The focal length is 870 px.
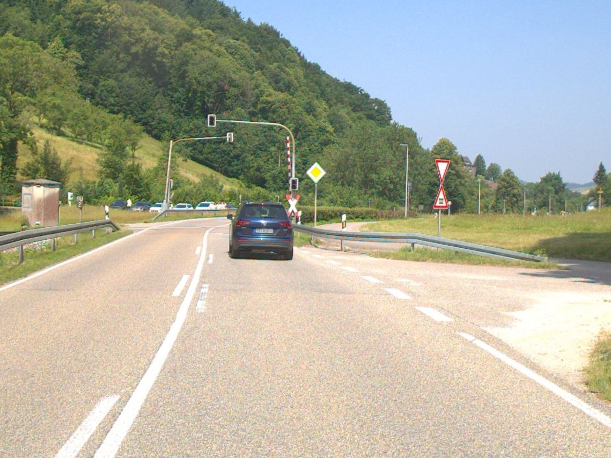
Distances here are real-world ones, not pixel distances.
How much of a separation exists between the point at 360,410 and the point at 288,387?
3.15ft

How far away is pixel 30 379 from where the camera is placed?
7.69m

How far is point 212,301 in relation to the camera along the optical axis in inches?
560

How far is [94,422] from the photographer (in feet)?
20.6

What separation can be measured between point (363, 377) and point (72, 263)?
48.4 ft

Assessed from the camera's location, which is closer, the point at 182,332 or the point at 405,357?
the point at 405,357

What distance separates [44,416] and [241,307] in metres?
7.09

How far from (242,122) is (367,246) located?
726 inches

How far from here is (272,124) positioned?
1907 inches

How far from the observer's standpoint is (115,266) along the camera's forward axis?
68.9ft

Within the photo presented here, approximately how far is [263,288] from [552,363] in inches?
315

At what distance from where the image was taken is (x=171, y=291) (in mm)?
15544

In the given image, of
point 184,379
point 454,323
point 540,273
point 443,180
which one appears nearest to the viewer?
point 184,379

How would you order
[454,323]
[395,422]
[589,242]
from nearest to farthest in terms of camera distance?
[395,422]
[454,323]
[589,242]

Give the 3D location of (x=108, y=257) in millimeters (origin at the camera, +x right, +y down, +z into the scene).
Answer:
(-5454, 747, 23903)

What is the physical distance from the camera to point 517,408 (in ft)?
22.4

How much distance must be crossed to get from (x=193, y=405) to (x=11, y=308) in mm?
7129

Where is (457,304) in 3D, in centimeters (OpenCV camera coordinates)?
(256, 121, 1463)

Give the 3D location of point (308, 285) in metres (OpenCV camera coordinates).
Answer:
(0.05, 1.07, 17.35)

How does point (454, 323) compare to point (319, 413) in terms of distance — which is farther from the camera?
point (454, 323)

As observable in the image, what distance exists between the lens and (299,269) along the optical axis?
2142cm

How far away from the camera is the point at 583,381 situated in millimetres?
8208

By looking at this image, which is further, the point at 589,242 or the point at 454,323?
the point at 589,242
